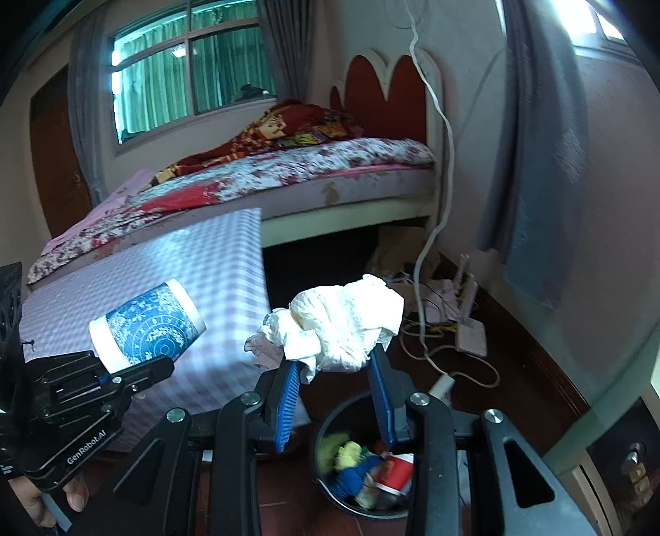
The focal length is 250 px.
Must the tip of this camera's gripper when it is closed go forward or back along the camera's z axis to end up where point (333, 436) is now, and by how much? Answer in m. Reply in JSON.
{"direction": "forward", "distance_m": 0.281}

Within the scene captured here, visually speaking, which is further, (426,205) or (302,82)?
(302,82)

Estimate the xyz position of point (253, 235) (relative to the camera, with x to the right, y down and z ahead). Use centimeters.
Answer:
(-17.9, -11.2, 55.6)

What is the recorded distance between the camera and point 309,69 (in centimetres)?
155.5

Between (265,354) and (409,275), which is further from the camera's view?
(409,275)

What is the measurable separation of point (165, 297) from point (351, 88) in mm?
1741

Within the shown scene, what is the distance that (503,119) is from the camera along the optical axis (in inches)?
15.34

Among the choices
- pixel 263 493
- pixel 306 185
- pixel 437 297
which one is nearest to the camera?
pixel 263 493

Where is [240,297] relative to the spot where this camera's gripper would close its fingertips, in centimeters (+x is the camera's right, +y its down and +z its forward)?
(-12.8, -1.8, 20.9)

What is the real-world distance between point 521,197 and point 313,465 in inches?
25.73

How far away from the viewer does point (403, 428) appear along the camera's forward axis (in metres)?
0.068

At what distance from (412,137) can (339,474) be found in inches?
45.93

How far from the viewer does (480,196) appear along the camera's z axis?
0.734 m

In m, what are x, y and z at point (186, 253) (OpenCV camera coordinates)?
(-0.318, -0.068, 0.488)

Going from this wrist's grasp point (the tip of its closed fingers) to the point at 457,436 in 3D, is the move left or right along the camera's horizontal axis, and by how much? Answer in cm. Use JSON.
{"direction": "right", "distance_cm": 3.7}

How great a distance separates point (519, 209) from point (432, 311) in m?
0.489

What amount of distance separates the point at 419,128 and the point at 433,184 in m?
0.250

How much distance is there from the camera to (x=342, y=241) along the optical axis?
3.604ft

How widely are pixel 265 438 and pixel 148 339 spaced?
0.130 meters

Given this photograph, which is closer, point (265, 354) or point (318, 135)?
point (265, 354)

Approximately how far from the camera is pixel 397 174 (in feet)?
2.707

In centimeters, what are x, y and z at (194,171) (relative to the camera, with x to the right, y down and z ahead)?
(-81.9, -67.5, 125.0)

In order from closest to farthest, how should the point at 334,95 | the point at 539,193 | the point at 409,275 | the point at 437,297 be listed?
the point at 539,193
the point at 437,297
the point at 409,275
the point at 334,95

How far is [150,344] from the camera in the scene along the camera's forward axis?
5.49 inches

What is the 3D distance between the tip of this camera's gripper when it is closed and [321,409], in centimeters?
58.9

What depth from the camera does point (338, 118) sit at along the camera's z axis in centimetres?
134.7

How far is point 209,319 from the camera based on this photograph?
30.2cm
